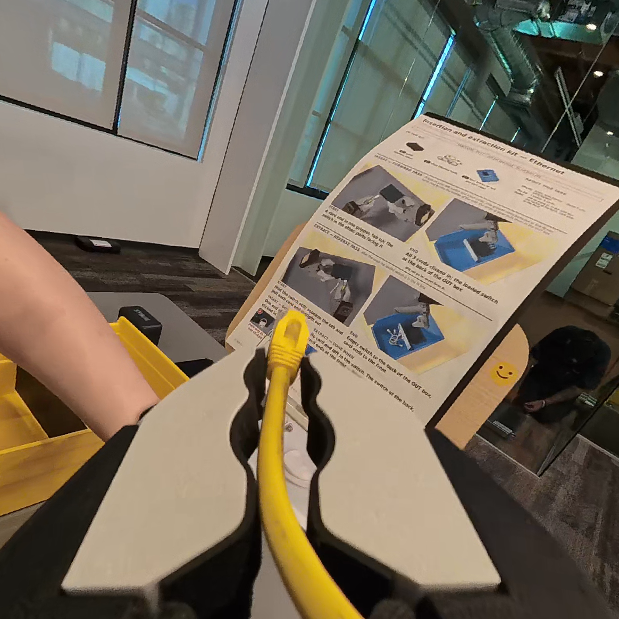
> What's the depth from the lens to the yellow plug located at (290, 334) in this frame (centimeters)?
14.6cm.
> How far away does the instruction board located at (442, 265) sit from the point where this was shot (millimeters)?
508mm.
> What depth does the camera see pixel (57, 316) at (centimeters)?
33.6cm.
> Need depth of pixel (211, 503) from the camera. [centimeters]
7.1cm.
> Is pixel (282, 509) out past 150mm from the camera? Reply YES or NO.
NO.
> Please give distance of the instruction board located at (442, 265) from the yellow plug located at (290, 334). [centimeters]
39.7cm.
